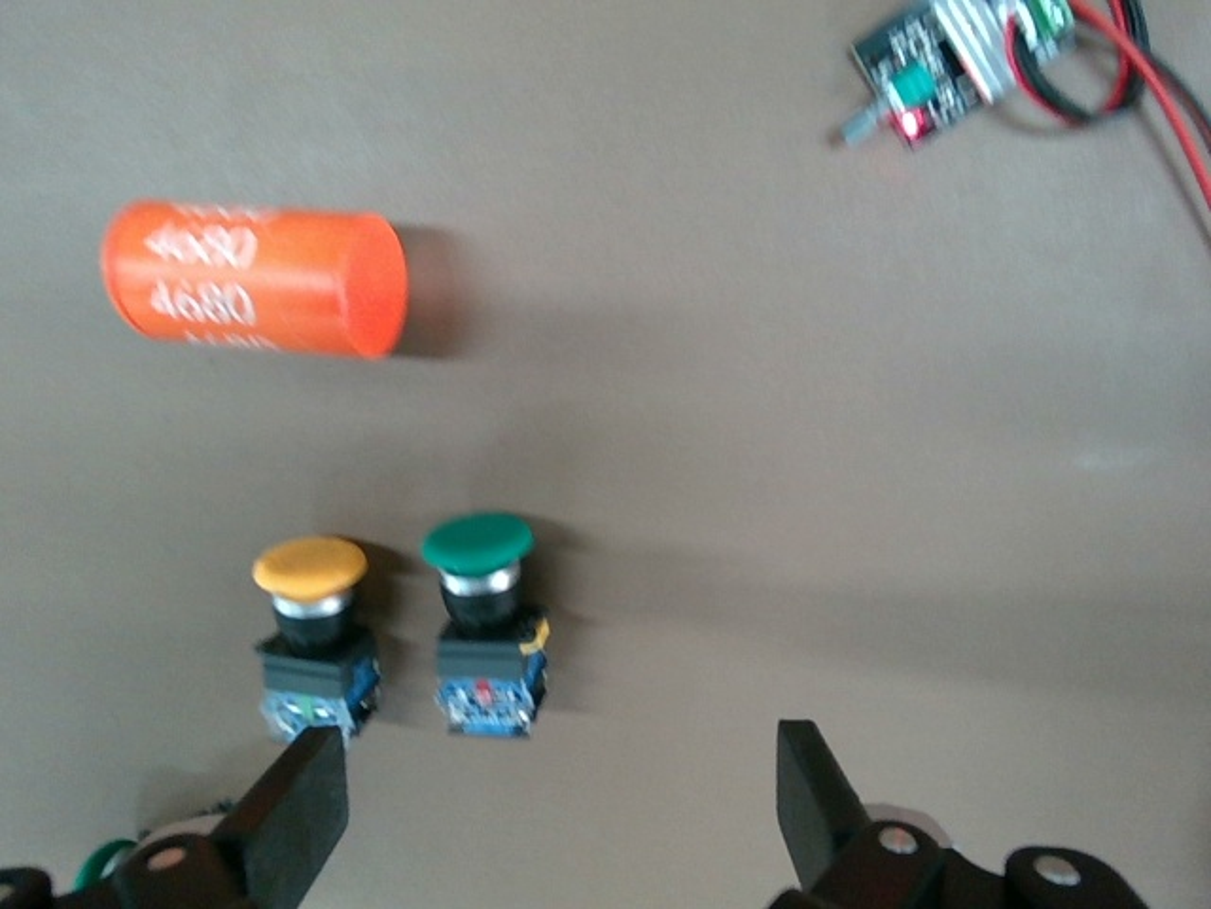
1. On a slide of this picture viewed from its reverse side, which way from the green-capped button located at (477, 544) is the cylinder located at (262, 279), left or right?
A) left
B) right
B)
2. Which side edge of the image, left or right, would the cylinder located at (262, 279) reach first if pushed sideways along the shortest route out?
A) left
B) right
A)
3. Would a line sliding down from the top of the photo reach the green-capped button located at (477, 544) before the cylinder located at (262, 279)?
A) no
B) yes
A)
